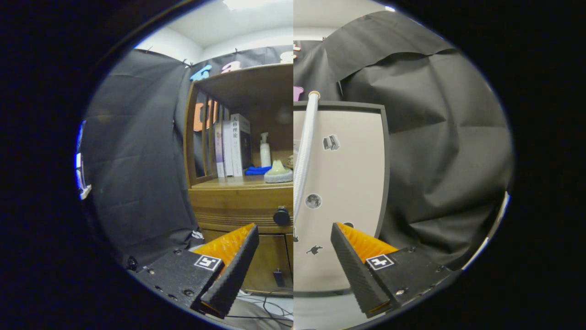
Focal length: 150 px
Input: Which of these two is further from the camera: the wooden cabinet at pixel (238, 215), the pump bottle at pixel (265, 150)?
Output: The pump bottle lies farther out.
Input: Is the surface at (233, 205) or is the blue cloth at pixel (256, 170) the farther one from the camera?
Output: I think the blue cloth at pixel (256, 170).
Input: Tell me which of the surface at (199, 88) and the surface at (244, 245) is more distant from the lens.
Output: The surface at (199, 88) is further.
